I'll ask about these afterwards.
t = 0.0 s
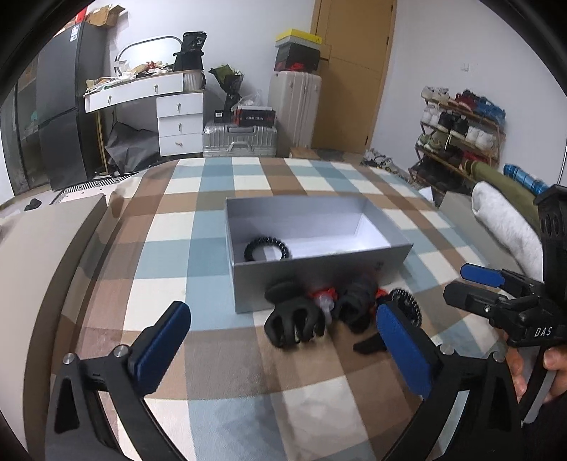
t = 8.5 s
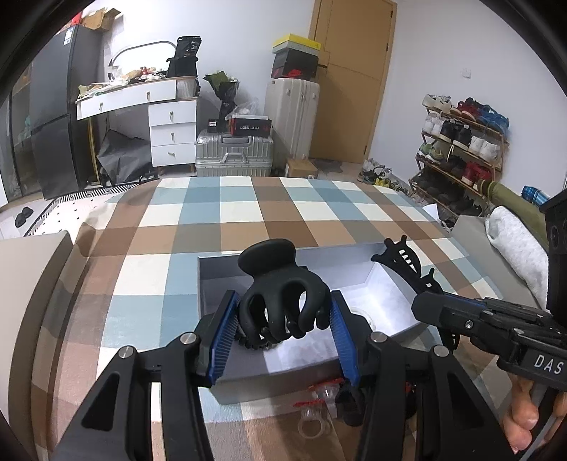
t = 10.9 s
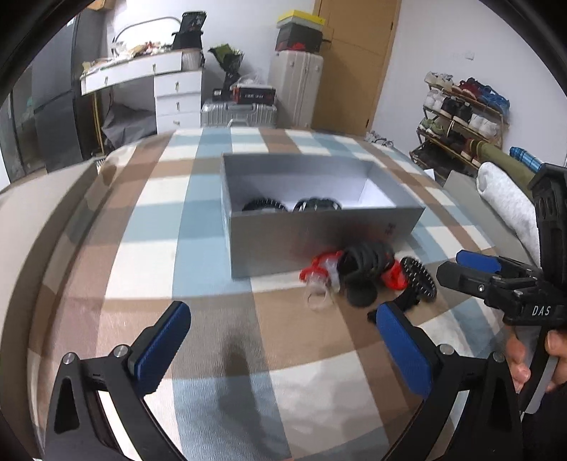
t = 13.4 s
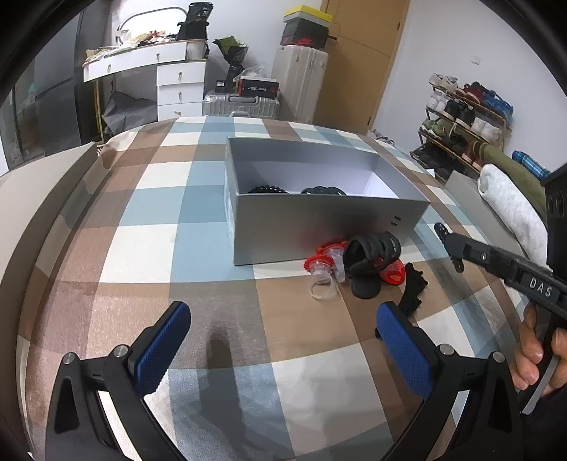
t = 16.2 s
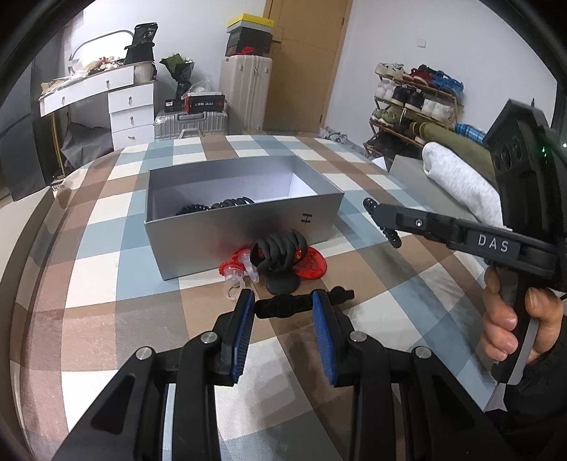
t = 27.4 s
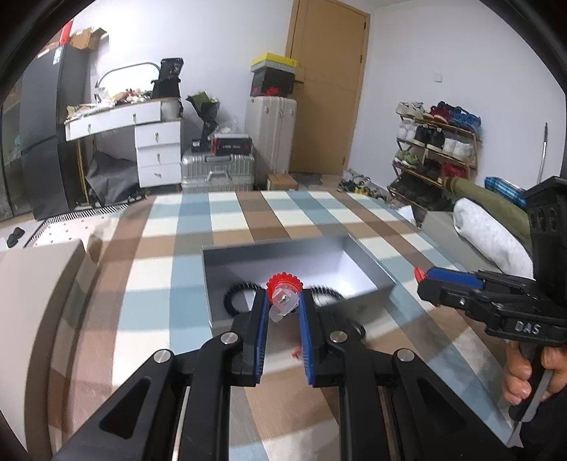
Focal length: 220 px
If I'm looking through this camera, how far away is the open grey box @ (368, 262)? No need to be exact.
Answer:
9 inches
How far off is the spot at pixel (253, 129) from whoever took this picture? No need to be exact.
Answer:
61 inches
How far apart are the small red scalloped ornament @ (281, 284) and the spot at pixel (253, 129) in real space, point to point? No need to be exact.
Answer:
65 inches
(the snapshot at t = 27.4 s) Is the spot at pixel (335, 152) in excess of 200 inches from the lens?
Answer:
No
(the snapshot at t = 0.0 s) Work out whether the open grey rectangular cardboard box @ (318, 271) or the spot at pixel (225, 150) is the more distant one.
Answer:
The spot at pixel (225, 150)
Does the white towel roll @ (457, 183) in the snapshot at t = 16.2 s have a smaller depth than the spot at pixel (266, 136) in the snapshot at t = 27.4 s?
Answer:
Yes
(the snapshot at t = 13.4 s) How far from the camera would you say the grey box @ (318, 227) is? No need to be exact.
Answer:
6 inches
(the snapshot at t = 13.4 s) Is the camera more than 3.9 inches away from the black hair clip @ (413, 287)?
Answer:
Yes
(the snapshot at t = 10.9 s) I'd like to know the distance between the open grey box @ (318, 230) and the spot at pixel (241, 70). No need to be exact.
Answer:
76 inches
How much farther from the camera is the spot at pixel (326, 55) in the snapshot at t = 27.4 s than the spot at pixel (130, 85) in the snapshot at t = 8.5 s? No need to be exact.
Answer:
29 inches
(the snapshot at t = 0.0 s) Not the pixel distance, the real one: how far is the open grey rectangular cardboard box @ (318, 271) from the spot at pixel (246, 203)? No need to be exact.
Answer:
4 inches
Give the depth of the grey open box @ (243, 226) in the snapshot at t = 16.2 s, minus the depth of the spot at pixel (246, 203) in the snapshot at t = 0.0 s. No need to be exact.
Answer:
-2 inches
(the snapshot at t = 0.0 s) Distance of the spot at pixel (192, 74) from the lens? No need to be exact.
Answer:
44 inches
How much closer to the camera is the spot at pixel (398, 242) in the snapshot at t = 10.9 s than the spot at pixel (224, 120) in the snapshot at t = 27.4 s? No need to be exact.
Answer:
59 inches
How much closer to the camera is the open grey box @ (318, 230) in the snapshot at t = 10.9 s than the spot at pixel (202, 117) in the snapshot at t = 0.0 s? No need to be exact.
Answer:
46 inches
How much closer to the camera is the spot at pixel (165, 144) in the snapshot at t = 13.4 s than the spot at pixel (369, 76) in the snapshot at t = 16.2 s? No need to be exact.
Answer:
50 inches
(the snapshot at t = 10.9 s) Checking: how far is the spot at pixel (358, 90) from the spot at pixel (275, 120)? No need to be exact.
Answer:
49 inches
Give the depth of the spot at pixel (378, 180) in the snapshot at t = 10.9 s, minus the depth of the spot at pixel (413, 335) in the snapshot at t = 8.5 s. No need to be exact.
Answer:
4 inches
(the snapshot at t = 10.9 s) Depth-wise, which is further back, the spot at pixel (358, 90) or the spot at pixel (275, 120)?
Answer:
The spot at pixel (358, 90)
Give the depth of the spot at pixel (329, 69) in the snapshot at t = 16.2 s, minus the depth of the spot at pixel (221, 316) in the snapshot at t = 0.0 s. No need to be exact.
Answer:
66 inches
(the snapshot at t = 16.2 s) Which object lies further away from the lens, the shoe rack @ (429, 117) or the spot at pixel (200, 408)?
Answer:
The shoe rack @ (429, 117)
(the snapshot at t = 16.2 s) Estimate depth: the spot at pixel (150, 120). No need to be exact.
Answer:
47 inches
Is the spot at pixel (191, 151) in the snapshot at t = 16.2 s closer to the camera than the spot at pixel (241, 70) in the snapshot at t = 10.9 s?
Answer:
Yes
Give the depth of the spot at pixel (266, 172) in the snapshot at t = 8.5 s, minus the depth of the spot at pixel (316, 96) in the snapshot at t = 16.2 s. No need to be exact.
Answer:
-26 inches
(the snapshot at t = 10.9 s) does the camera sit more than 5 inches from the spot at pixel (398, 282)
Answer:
Yes
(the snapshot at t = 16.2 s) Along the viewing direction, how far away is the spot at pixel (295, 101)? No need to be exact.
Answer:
79 inches
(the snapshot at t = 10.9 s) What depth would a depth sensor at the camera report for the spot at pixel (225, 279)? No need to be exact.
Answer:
7 inches
